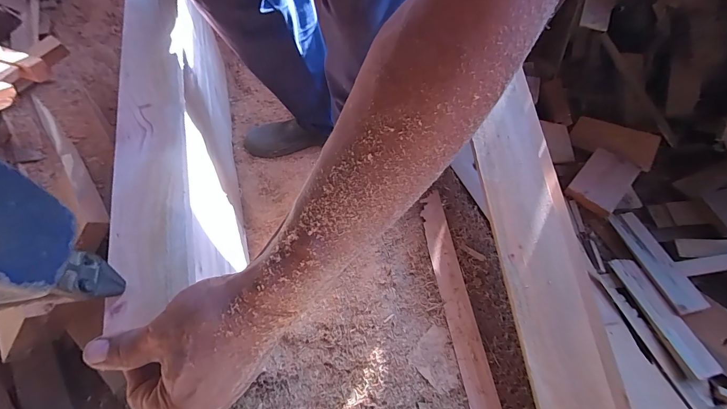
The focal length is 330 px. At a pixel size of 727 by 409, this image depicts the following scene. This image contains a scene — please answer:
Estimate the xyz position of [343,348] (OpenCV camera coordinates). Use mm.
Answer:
(-39, 279, 648)

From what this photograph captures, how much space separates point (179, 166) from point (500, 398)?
677mm

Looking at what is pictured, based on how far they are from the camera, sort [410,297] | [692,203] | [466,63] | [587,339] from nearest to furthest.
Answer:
[466,63], [587,339], [410,297], [692,203]

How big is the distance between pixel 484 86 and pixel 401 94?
3.8cm

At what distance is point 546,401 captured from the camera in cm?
55.6

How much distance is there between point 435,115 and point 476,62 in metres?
0.028

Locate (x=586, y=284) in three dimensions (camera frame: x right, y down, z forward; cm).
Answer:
(39.2, 14.1, 57.9)

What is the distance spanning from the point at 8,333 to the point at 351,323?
20.96 inches

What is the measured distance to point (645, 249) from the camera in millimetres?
774

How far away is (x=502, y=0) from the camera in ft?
0.451

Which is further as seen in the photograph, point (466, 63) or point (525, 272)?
point (525, 272)

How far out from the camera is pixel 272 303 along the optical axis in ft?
0.616

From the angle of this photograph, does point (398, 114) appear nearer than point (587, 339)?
Yes

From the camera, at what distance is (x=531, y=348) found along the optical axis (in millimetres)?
571

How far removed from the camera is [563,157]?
3.021ft

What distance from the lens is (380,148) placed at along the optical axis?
165 mm

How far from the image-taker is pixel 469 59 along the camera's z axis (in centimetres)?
14.4

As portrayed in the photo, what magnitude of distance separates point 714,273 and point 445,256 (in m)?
0.644

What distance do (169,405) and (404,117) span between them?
0.206 m

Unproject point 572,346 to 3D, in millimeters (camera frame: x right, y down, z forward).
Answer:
(356, 241, 562)

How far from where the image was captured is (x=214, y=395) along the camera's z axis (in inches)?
7.70

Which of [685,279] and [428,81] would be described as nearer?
[428,81]

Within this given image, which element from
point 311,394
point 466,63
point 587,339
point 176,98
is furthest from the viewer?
point 311,394
